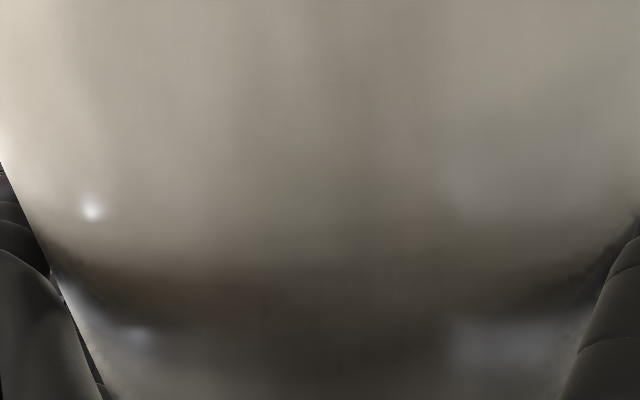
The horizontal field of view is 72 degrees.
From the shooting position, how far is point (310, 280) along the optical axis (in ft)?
0.17

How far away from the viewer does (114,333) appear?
7.0cm

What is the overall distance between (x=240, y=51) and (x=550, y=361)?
0.07 meters

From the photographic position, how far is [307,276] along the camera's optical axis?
53mm

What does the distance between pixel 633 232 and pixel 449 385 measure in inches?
1.64

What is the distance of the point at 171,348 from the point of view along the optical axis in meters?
0.06

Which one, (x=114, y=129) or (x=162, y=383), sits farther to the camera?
(x=162, y=383)

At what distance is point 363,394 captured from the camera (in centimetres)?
6.3

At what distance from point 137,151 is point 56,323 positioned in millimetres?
30

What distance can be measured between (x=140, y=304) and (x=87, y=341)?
0.03 m

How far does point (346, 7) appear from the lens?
3.9 cm

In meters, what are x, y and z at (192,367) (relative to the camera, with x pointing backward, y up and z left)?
(-0.065, -0.025, 0.019)

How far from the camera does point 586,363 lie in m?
0.05

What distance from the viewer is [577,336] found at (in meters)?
0.08

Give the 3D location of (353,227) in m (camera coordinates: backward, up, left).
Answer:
(-0.049, -0.003, -0.004)

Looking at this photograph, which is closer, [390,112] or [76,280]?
[390,112]

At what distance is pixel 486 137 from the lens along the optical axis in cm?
4.6

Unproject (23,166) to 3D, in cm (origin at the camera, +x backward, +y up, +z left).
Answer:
(-6.1, 0.5, 4.1)

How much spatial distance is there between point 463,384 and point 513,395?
13mm

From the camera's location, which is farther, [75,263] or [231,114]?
[75,263]
